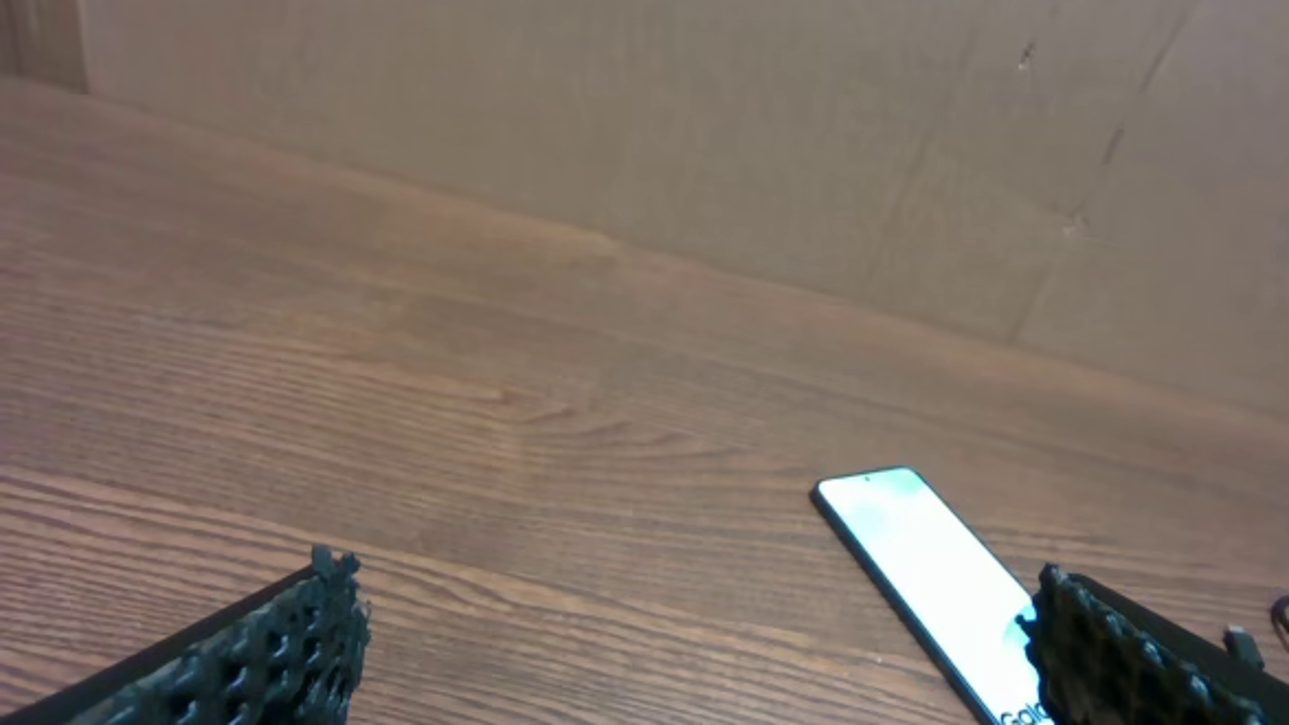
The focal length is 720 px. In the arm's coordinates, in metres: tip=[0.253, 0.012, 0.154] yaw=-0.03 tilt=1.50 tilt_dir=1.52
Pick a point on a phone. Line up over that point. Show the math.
Phone: at (954, 592)
Where the gripper would land: below the image
Gap right in the image ≈ 0.172 m
Gap up in the image ≈ 0.175 m
Image right, in the arm's axes = (cos(yaw), sin(yaw)) = (cos(-0.03), sin(-0.03)) = (1.000, -0.030)
Image up, in the arm's axes = (-sin(yaw), cos(yaw)) = (0.030, 1.000)
Move = gap right × image right + gap up × image up = 0.172 × (1.000, -0.030) + 0.175 × (0.030, 1.000) = (0.177, 0.170) m
Goal = tip + move = (0.253, 0.012) + (0.177, 0.170) = (0.430, 0.182) m
Distance to move = √(0.177² + 0.170²) = 0.245 m
Lined up already (within 0.02 m)? 0.245 ≥ 0.02, so no
